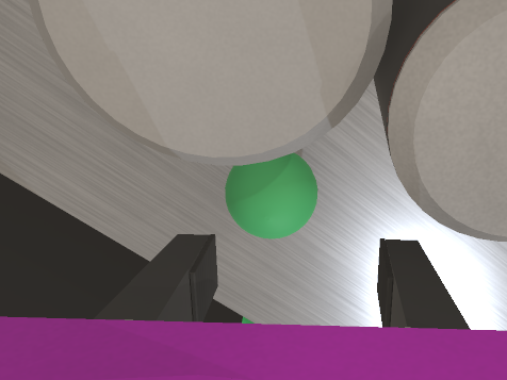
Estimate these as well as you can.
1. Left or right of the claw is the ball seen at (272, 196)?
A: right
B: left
B
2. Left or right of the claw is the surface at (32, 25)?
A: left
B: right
A
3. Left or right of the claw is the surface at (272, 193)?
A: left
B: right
A
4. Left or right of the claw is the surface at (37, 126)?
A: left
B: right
A
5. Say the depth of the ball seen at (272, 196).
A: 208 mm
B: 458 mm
A
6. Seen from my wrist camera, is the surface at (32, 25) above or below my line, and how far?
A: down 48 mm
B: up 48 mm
B
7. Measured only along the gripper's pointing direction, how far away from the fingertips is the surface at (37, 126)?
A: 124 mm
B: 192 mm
A
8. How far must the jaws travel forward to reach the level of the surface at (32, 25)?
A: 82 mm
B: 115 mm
B
